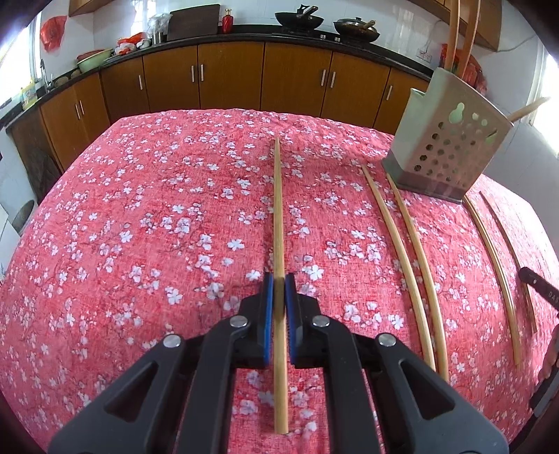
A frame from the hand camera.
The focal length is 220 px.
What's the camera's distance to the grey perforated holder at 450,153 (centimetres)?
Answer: 16.7 cm, roughly.
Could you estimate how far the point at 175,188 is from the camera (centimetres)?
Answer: 17.9 cm, roughly.
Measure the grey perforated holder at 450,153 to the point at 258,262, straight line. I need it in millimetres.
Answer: Around 227 mm, point to point.
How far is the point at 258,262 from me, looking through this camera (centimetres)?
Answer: It's about 14.1 cm away.
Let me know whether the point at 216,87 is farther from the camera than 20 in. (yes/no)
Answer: Yes.
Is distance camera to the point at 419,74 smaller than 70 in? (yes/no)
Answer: Yes.
